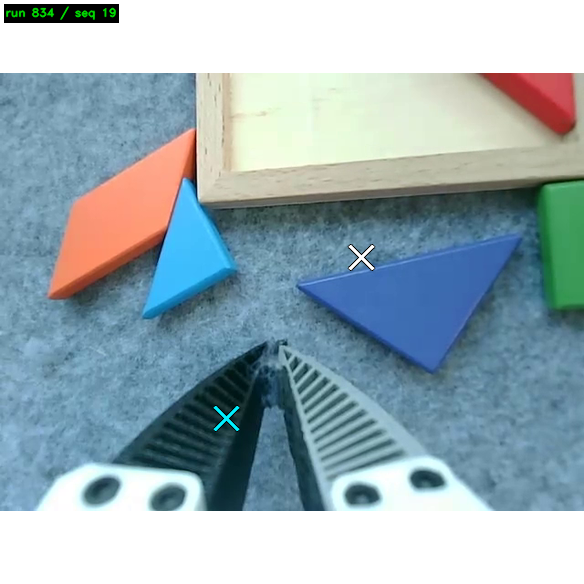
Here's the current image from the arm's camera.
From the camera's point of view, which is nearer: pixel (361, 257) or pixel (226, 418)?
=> Pixel (226, 418).
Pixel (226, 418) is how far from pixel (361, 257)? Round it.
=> 0.07 metres.
